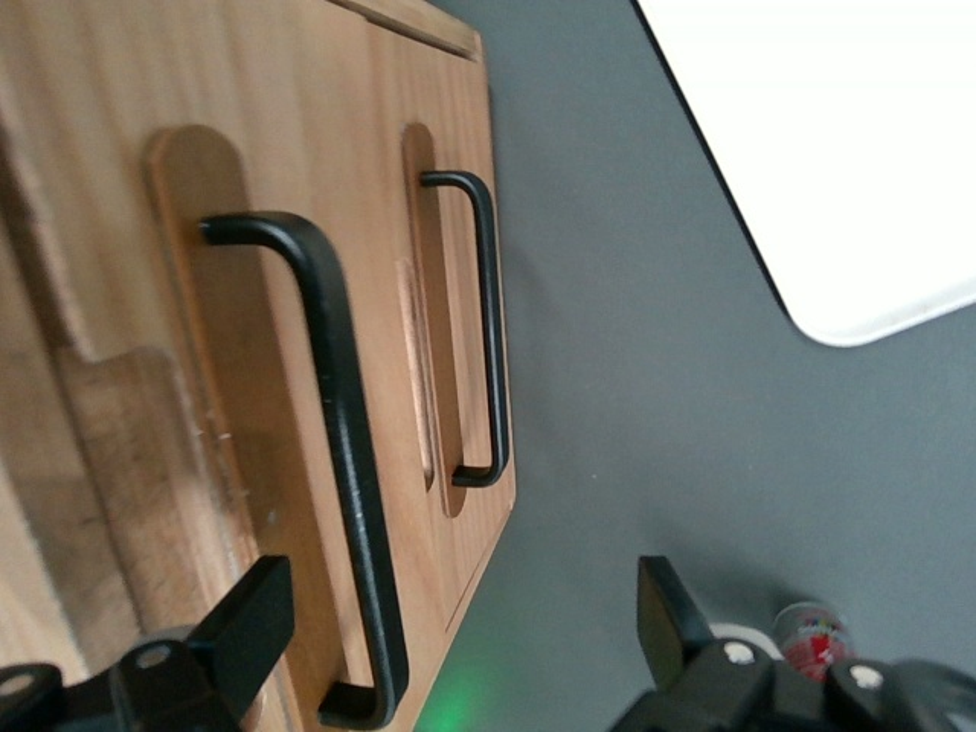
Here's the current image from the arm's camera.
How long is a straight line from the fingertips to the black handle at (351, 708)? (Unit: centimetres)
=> 8
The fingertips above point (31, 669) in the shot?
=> yes
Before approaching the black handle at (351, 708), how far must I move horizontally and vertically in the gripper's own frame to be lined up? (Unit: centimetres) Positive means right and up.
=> -4, -6
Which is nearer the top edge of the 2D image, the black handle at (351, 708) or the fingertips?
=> the fingertips
